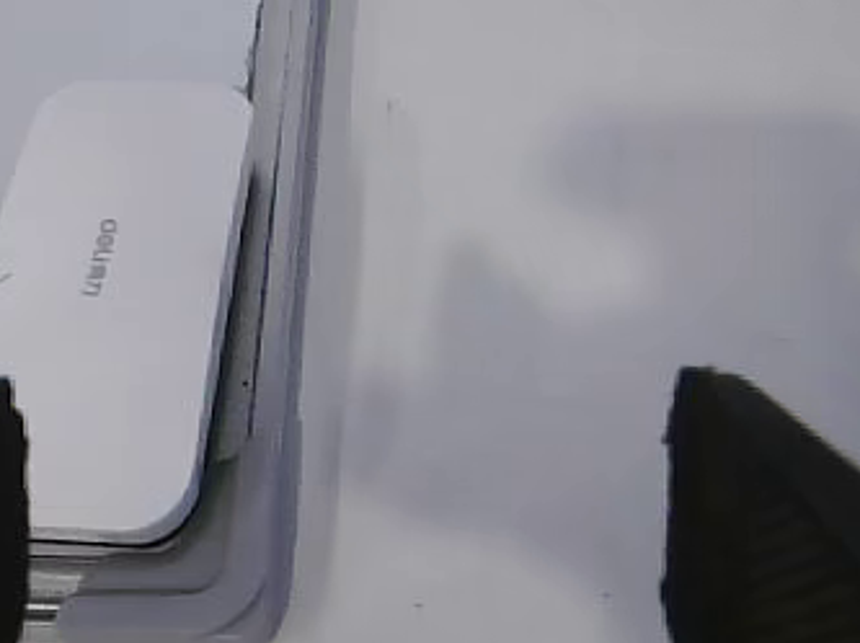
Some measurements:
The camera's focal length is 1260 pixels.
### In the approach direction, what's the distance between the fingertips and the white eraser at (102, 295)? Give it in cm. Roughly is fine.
18 cm

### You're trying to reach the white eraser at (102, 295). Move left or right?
left

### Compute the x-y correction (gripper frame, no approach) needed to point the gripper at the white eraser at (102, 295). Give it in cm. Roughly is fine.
left by 6 cm, then down by 8 cm

